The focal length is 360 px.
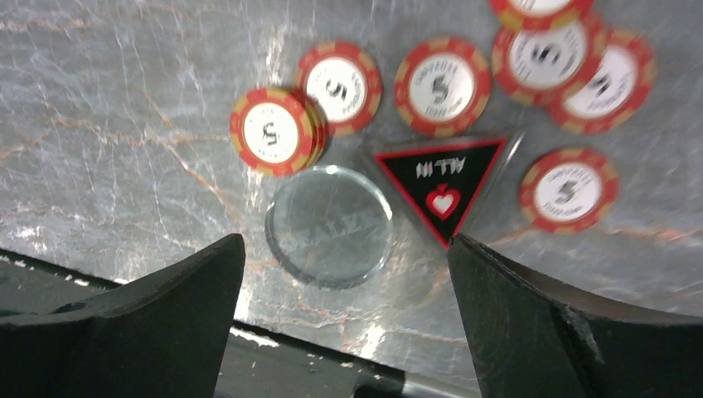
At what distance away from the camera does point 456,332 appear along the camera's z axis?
19.2 centimetres

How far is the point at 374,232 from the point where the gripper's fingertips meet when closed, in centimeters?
3.3

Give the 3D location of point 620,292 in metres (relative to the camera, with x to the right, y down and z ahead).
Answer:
(0.130, 0.044, 0.171)

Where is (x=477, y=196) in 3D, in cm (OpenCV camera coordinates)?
(5.7, -0.2, 16.0)

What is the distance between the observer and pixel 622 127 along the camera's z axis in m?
0.147

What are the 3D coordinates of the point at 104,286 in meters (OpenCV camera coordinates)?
(-0.150, 0.053, 0.218)

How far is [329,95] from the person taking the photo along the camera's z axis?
158 millimetres

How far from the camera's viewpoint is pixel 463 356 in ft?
0.645

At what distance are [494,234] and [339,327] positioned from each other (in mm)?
98

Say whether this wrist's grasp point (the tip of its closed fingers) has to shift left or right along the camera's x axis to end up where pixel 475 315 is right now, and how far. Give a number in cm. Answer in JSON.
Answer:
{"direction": "right", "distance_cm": 4.4}

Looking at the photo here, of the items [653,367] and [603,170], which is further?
[603,170]

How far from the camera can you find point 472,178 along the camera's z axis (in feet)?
0.517

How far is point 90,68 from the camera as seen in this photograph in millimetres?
173

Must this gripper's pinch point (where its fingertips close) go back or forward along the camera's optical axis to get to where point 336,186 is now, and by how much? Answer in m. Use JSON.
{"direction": "forward", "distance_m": 0.024}

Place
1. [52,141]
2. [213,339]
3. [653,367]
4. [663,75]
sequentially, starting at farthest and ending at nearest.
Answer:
[52,141], [663,75], [213,339], [653,367]

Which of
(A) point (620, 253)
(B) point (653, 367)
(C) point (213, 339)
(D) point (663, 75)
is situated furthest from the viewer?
(A) point (620, 253)

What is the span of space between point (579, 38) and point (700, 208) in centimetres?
9.3

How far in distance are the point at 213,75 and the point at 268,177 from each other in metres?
0.054

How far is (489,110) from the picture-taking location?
15.3 centimetres

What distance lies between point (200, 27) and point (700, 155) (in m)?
0.220

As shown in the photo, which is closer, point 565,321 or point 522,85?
point 565,321

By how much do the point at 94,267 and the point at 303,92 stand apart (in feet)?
0.558

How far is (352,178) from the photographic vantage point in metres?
0.171

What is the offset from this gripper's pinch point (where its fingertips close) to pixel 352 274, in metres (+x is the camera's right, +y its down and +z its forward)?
(0.003, 0.023, 0.040)

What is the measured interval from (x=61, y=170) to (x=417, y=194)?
0.631 ft

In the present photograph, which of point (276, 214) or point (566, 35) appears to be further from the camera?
point (276, 214)

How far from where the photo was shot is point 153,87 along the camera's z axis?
172 mm
